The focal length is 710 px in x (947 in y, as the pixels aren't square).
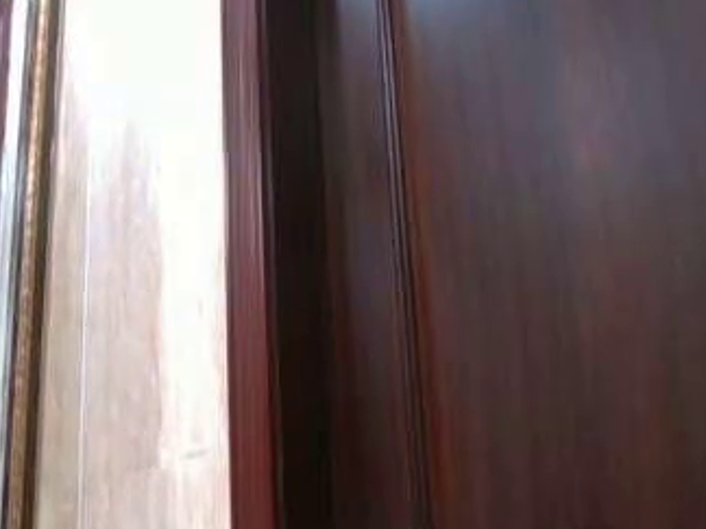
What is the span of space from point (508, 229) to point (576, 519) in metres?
0.25

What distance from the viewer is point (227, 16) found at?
103.3cm

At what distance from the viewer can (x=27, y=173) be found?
114.2 centimetres

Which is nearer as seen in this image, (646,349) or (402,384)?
(646,349)

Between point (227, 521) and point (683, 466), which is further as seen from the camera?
point (227, 521)

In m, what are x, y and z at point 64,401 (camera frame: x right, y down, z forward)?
(-0.476, 0.168, 1.118)

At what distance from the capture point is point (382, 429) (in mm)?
870

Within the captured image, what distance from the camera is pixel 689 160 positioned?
2.400ft

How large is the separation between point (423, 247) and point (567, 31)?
24.0 centimetres

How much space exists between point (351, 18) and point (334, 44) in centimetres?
3.6

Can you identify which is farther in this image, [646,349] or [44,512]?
[44,512]

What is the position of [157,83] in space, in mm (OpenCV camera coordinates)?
(-324, -224, 1165)

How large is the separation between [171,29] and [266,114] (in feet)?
1.07

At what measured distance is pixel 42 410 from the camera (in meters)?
1.07

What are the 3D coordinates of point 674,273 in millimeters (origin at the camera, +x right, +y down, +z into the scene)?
(305, 8, 718)

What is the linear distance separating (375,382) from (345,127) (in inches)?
11.04

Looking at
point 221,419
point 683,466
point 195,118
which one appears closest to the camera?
point 683,466

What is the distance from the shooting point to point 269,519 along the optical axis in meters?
0.80

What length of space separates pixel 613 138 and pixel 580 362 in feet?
0.59

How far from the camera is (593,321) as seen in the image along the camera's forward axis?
0.75 meters

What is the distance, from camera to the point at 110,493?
1040mm

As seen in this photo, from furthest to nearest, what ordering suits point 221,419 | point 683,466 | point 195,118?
point 195,118, point 221,419, point 683,466

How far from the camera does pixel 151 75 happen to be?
1183 millimetres
